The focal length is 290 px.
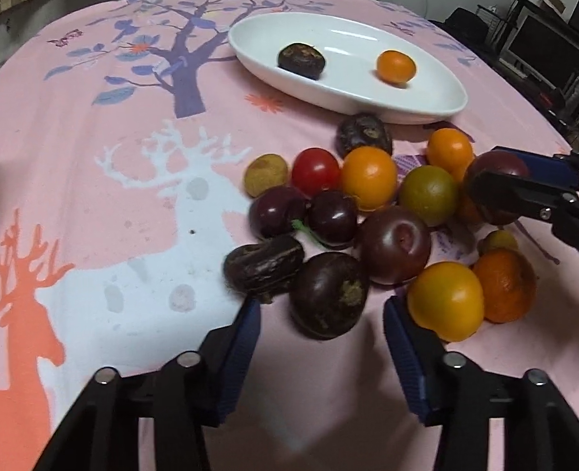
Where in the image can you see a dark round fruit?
(328,295)

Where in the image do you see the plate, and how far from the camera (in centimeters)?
(439,100), 26.6 centimeters

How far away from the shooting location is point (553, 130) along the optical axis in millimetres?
321

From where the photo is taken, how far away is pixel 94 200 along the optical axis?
0.489 ft

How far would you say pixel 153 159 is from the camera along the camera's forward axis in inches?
6.76

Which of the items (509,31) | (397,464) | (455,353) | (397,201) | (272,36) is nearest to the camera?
(455,353)

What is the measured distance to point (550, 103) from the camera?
0.673m

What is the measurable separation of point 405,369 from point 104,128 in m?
0.241

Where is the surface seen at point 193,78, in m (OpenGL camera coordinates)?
(-0.090, 0.139, -0.229)

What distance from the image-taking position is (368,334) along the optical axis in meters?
0.131

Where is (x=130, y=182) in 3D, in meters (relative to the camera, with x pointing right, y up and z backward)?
(-0.098, 0.031, -0.160)

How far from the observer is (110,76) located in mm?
223

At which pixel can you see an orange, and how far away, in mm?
(446,301), 114 mm

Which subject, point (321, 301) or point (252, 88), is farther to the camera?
point (252, 88)

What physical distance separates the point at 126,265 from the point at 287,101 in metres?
0.174

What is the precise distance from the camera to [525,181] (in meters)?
0.099

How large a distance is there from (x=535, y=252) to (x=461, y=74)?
0.323 metres

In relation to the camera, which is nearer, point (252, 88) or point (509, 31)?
point (252, 88)

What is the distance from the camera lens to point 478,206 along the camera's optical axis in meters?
0.128

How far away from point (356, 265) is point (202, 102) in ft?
0.577

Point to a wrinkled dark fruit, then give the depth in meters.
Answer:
(262, 269), 0.118 meters
